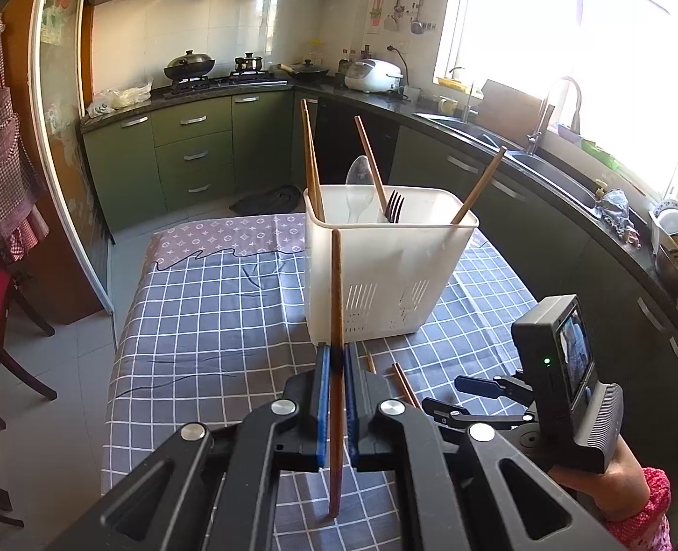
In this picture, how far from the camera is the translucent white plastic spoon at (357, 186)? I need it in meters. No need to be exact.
0.24 m
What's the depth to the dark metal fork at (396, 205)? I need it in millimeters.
237 mm
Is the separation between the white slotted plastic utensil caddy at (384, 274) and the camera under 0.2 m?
no
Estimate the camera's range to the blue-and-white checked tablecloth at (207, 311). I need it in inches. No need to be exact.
13 in
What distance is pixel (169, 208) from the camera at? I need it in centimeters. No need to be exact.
154 cm
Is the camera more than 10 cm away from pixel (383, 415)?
no
